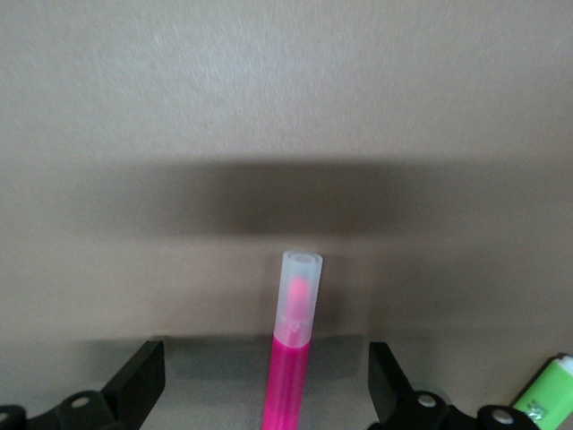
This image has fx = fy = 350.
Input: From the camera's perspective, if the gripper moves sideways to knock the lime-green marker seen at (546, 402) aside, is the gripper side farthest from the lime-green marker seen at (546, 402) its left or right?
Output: left
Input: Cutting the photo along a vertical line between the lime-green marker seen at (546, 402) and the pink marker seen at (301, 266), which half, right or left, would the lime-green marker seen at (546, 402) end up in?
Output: right
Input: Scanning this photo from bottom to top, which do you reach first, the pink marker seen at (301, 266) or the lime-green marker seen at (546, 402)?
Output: the lime-green marker
